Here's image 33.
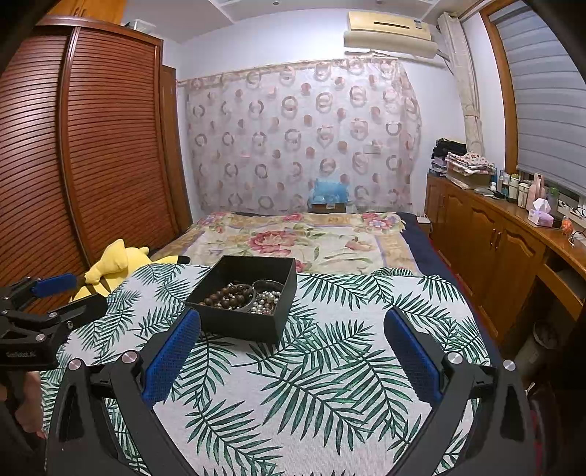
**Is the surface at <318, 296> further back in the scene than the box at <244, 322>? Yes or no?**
Yes.

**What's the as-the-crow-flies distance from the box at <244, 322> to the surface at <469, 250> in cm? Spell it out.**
One hundred fifty-nine centimetres.

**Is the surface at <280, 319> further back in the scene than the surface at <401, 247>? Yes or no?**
No.

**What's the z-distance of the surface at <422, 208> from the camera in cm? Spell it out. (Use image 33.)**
One hundred ninety-nine centimetres.

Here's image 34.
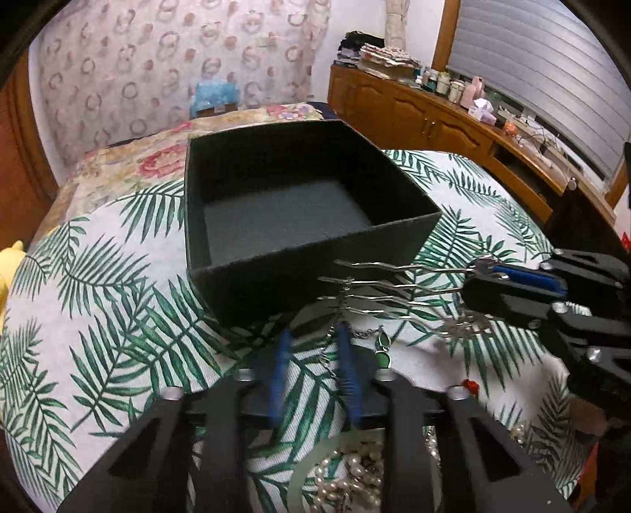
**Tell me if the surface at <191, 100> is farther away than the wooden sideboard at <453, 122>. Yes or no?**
Yes.

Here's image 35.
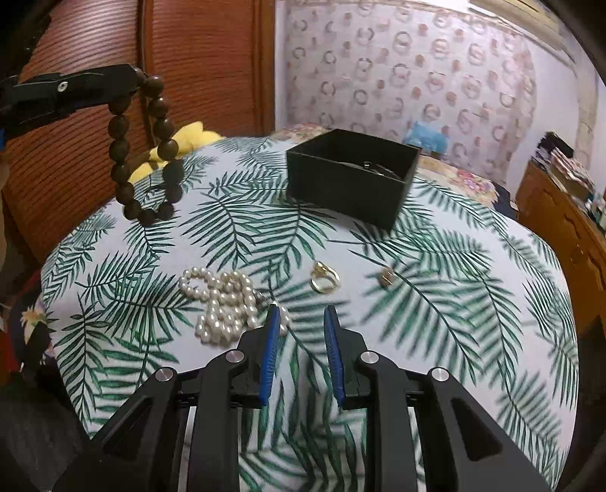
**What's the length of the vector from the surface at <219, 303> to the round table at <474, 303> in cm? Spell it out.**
Twenty-one centimetres.

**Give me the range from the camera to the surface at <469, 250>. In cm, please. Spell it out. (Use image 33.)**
One hundred twenty centimetres.

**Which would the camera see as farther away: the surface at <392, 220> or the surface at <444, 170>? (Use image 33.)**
The surface at <444, 170>.

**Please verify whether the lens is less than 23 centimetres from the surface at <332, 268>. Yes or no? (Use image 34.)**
Yes.

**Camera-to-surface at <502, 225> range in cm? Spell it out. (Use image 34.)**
Twenty-two centimetres.

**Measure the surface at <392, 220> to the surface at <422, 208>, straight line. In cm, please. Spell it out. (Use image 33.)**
Ninety-seven centimetres.

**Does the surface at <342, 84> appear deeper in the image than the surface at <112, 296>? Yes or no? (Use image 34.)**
Yes.

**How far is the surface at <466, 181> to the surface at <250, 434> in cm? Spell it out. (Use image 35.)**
One hundred forty-two centimetres.

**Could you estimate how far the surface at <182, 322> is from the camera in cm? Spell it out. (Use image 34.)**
Thirteen centimetres.

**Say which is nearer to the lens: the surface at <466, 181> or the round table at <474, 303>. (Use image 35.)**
The round table at <474, 303>.

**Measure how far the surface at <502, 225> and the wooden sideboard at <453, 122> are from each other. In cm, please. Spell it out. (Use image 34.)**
One hundred fourteen centimetres.

